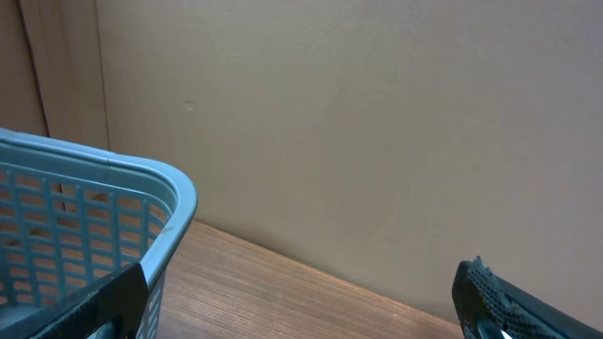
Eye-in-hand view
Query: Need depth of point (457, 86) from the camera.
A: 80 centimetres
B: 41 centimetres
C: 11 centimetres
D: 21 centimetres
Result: B: 41 centimetres
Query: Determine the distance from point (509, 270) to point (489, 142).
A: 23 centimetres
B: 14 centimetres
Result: A: 23 centimetres
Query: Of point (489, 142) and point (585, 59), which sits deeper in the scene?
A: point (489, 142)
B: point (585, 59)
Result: A: point (489, 142)
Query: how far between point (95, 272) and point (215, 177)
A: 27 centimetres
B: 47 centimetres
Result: A: 27 centimetres
